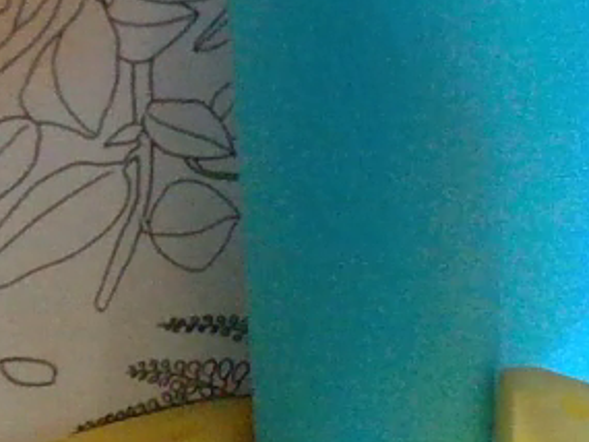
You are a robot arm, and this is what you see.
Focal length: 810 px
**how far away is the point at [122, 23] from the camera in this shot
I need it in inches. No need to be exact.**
about 3 in

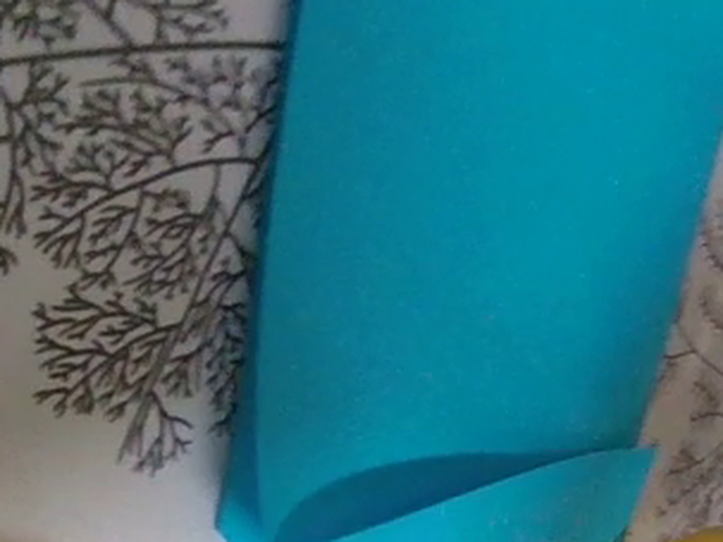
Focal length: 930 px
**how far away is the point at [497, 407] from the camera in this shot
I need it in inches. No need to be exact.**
about 5 in

